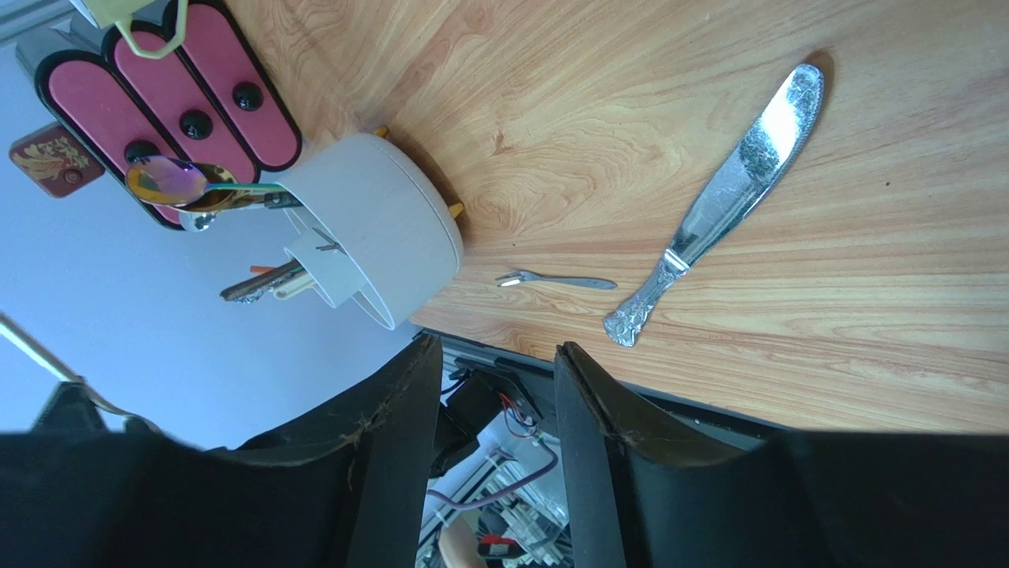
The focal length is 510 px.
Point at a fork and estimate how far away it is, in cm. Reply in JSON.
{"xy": [516, 277], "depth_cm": 40.1}
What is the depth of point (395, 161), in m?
0.368
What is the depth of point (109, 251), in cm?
73.1
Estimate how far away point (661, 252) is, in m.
0.257
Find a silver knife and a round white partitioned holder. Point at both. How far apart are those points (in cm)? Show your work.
Silver knife: pixel (758, 162), depth ≈ 17.8 cm
Round white partitioned holder: pixel (369, 198), depth ≈ 35.4 cm
Offset in the image plane ≈ 18.2 cm
Depth offset = 35.4 - 17.8 = 17.6 cm
Distance = √(offset in the image plane² + depth offset²) = √(18.2² + 17.6²) = 25.3 cm
